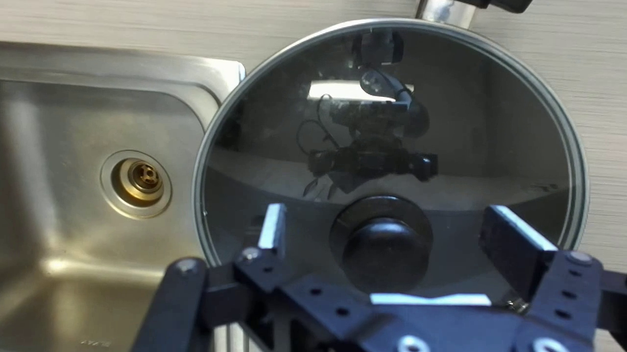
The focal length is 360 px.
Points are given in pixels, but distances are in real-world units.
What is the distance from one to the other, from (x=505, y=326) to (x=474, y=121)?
0.166m

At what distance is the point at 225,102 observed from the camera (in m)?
0.243

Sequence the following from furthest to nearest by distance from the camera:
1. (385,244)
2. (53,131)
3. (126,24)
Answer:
(53,131)
(126,24)
(385,244)

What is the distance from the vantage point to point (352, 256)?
0.688 feet

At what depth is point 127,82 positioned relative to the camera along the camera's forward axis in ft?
1.137

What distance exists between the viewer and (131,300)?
23.42 inches

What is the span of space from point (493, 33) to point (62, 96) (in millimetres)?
580

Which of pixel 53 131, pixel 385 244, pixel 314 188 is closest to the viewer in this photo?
pixel 385 244

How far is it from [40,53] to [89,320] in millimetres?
416

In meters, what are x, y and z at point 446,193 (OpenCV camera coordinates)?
(0.090, 0.011, 0.246)

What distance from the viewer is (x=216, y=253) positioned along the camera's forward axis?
28.6 centimetres

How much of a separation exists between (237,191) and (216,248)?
5.1 cm

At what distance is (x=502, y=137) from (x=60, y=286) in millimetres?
704

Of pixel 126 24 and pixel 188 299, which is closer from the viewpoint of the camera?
pixel 188 299

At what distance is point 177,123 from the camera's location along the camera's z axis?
54.3 centimetres

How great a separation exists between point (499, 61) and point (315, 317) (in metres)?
0.183

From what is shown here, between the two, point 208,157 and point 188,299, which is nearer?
point 188,299

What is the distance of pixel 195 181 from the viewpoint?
267mm

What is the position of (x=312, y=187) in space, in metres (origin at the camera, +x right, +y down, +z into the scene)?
(-0.001, 0.007, 0.260)

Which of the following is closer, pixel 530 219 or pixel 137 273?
pixel 530 219

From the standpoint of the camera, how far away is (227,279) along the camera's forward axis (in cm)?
11.3

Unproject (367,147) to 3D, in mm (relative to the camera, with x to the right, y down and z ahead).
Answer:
(36, -20, 244)

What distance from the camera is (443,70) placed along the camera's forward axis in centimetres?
21.4
